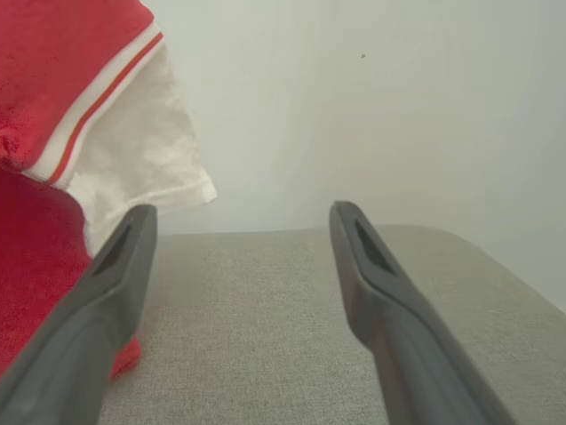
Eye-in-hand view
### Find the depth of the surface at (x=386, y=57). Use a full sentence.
Relative to the camera, the surface at (x=386, y=57) sits at a depth of 63.8 cm.

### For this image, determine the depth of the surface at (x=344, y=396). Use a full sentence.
The range from the camera to the surface at (x=344, y=396) is 30.0 cm.

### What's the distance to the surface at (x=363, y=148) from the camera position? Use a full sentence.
The camera is separated from the surface at (x=363, y=148) by 68.5 cm.

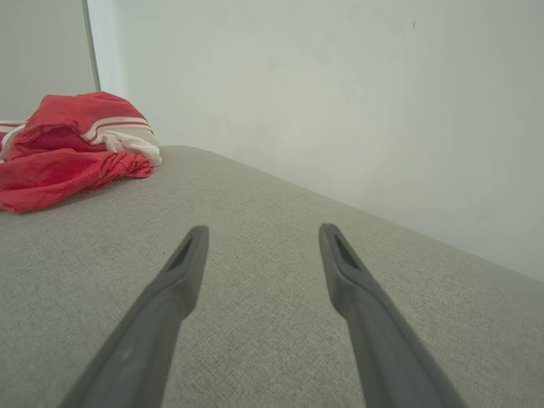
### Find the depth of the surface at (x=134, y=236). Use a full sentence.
Relative to the camera, the surface at (x=134, y=236) sits at a depth of 27.2 cm.

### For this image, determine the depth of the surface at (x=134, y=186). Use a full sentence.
The range from the camera to the surface at (x=134, y=186) is 37.8 cm.

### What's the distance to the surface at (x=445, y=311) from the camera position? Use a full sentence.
The camera is separated from the surface at (x=445, y=311) by 21.2 cm.

